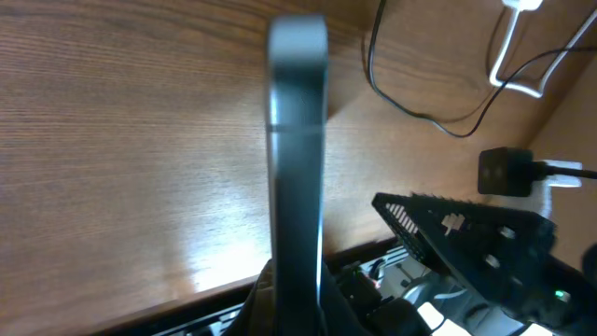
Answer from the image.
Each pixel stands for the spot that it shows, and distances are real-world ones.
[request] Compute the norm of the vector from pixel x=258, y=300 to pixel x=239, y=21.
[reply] Roughly 8.3 inches.
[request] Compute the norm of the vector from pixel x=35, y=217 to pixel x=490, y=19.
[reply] Roughly 20.3 inches.
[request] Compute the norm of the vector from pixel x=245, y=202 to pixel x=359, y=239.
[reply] Roughly 10.8 inches.
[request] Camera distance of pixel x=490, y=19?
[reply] Roughly 14.9 inches.
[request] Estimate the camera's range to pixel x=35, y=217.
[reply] Roughly 8.8 inches.
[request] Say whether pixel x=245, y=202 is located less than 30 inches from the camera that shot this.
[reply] Yes.
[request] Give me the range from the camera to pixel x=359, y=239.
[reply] Roughly 20.9 inches.
